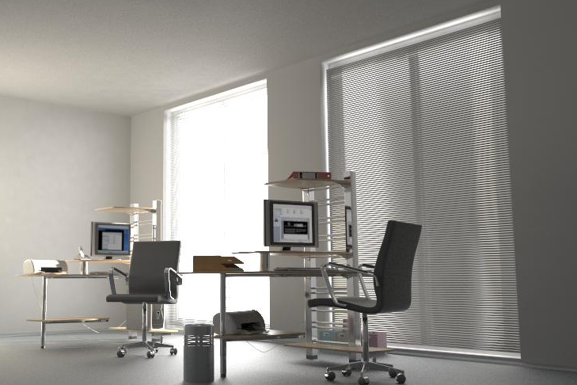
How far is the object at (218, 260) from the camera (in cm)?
519.3
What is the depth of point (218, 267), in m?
5.16
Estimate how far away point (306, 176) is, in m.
5.84
